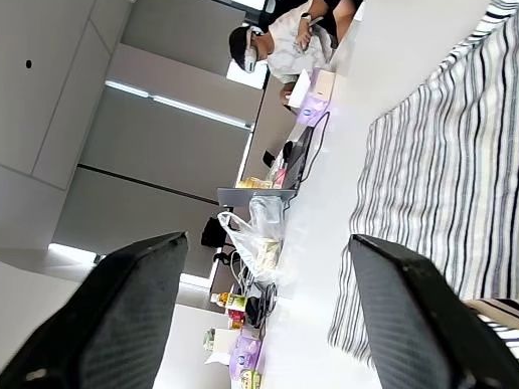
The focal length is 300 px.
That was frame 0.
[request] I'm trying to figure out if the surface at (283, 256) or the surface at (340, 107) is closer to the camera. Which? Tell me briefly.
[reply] The surface at (340, 107), I think.
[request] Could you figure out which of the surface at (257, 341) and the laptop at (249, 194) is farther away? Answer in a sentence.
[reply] That's the laptop at (249, 194).
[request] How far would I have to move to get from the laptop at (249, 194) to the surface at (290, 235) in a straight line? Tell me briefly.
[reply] 203 mm or so.
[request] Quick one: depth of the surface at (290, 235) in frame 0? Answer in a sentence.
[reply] Its depth is about 858 mm.
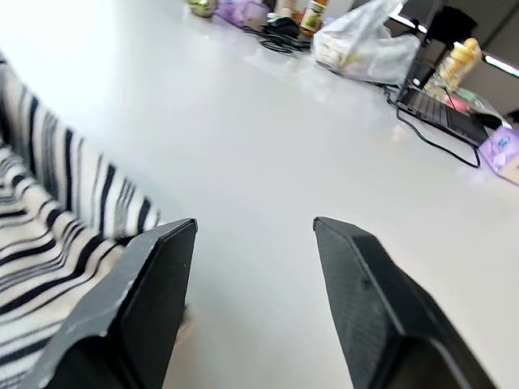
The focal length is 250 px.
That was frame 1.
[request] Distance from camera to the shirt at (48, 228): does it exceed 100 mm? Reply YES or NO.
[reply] YES
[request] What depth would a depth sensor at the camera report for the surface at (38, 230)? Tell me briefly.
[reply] Roughly 125 mm.
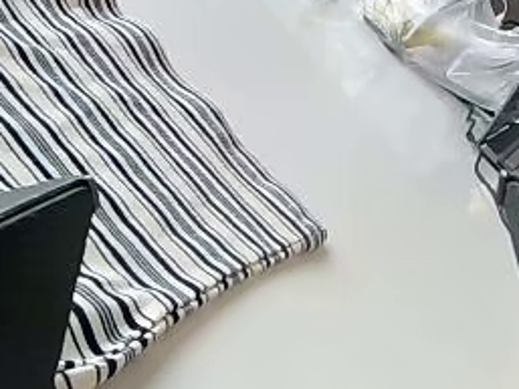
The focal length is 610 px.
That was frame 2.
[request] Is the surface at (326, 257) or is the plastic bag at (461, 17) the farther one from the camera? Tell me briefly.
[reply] the plastic bag at (461, 17)
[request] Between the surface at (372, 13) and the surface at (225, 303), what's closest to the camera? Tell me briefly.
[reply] Looks like the surface at (225, 303).
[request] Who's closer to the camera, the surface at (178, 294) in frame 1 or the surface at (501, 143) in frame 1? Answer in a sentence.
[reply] The surface at (178, 294) in frame 1 is closest.
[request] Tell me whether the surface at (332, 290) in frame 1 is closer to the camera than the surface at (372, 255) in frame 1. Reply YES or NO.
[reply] NO
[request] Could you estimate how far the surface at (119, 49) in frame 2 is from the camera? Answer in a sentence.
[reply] The surface at (119, 49) in frame 2 sits about 331 mm away.
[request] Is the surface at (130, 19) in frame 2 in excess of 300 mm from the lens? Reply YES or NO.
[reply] YES
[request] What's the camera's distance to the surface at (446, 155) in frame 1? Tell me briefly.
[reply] Depth: 476 mm.
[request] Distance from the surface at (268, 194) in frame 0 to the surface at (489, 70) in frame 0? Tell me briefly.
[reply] About 757 mm.
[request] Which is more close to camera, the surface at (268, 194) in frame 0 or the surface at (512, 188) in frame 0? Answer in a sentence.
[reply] That's the surface at (512, 188) in frame 0.
